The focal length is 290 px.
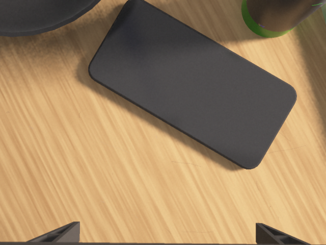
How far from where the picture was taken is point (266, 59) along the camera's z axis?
230mm

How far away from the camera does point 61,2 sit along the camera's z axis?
226 millimetres

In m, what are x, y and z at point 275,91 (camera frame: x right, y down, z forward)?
(0.086, -0.024, 0.222)

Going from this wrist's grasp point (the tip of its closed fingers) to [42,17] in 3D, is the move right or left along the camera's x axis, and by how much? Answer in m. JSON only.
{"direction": "left", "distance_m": 0.093}

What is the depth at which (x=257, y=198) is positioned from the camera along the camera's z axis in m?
0.23

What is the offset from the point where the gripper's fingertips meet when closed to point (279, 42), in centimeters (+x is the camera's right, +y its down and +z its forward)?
(9.1, -11.3, 9.9)

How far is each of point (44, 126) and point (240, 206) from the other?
0.17 meters

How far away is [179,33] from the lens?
0.734 ft

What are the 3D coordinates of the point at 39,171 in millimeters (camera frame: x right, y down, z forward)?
(-99, 39, 232)

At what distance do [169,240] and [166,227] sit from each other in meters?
0.01

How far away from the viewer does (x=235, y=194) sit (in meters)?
0.23

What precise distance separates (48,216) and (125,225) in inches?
2.42

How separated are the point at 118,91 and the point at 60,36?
67 millimetres

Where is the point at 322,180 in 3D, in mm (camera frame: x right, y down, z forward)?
(126, 45, 228)

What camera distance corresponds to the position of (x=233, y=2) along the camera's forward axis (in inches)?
9.12

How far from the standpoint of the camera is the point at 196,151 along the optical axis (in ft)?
0.75

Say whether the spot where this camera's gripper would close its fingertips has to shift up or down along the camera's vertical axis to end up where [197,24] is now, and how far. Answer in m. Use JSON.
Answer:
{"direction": "up", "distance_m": 0.128}

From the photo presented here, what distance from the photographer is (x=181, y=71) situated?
0.22 metres

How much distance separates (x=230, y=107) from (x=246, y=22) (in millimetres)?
69

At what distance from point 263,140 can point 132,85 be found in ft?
0.36

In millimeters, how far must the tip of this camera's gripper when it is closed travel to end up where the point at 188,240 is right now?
108

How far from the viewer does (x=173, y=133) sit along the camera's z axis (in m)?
0.23
